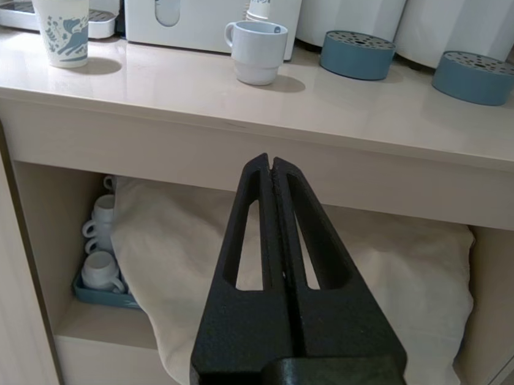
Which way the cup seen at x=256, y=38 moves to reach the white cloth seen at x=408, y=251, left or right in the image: right.
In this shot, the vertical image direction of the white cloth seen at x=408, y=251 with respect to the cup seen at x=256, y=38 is down.
